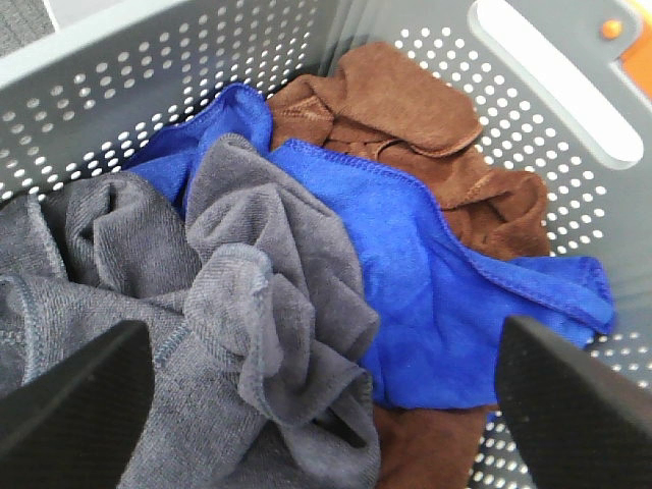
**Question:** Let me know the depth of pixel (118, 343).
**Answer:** 10.2 cm

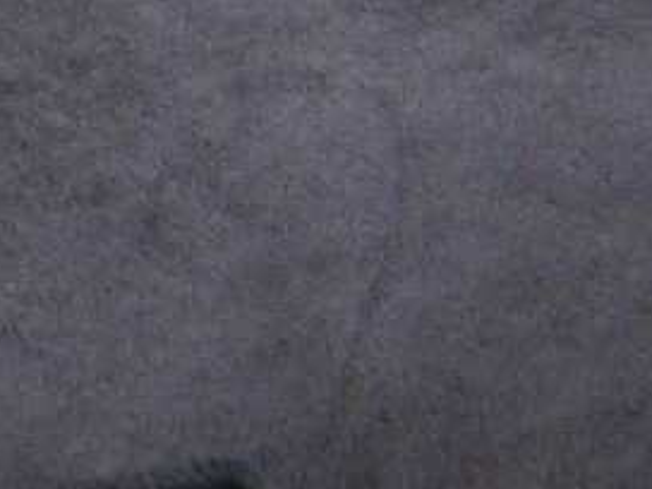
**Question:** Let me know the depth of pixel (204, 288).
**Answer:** 24.4 cm

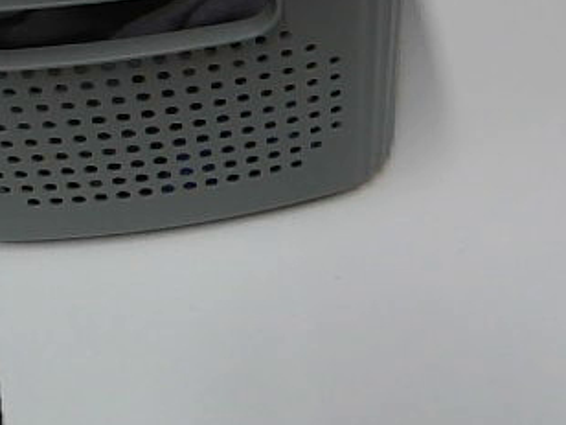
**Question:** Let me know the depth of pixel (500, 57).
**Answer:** 52.6 cm

